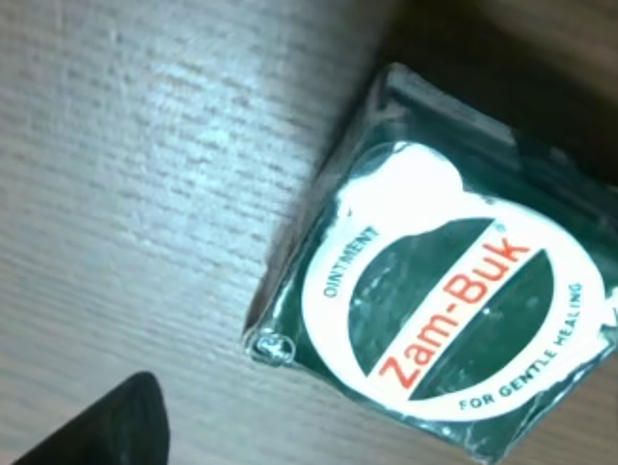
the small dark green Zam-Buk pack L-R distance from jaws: right by 0.6 in
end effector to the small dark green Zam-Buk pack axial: 0.7 in
